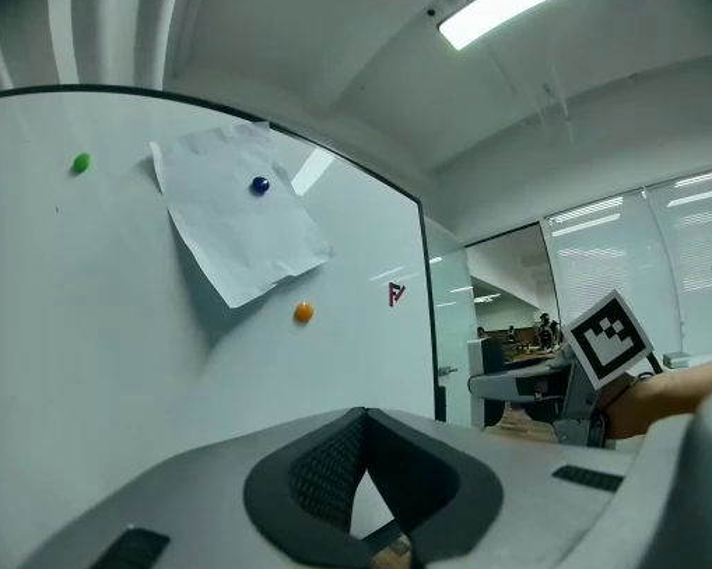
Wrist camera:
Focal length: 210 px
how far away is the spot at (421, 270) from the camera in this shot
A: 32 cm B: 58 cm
B
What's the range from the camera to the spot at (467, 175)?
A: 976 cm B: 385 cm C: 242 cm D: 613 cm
C
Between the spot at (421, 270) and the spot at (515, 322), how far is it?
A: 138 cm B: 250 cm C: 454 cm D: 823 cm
B
